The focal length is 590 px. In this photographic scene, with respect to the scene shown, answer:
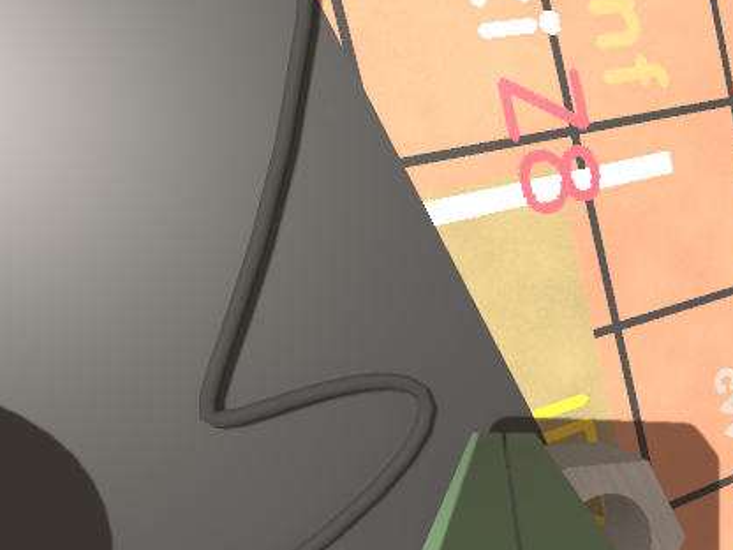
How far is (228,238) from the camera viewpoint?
0.137 meters

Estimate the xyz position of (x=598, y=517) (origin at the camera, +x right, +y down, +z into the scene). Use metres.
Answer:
(0.063, 0.066, 0.148)

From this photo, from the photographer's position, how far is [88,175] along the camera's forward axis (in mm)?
133

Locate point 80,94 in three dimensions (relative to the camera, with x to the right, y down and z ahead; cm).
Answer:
(-5.6, -3.6, 13.4)

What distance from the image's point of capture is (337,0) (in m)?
0.143

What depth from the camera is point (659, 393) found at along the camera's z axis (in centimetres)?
15.2

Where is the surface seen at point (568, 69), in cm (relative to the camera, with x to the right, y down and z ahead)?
(5.4, -5.4, 15.2)

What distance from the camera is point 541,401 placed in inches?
5.79

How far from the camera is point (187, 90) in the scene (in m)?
0.137

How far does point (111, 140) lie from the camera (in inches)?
5.29

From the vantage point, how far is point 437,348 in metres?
0.143

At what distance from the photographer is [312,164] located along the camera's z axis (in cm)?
14.0
